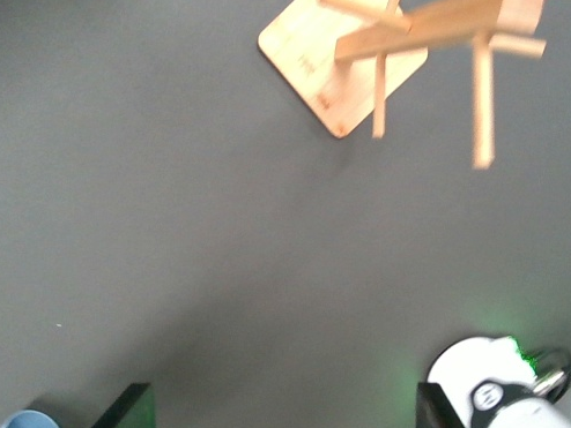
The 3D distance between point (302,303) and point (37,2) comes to 48 cm.
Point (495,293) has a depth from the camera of 70 cm.
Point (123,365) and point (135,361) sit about 2 cm from each other.
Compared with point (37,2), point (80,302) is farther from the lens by 9 cm.
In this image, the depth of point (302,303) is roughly 64 cm.
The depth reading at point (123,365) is 62 cm.
